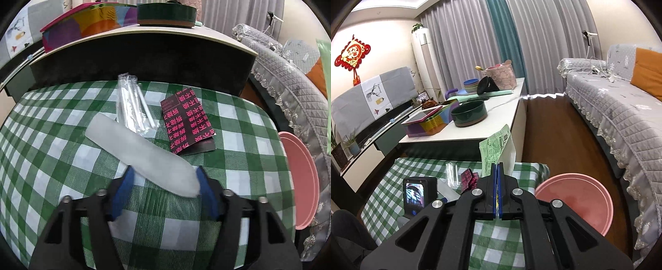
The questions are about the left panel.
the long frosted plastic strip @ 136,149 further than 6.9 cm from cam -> yep
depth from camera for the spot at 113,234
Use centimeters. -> about 8.2 cm
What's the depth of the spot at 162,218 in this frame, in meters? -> about 0.097 m
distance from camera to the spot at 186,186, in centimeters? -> about 11.3 cm
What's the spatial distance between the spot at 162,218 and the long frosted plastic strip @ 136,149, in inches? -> about 2.9 in
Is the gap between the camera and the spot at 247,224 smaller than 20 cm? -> yep
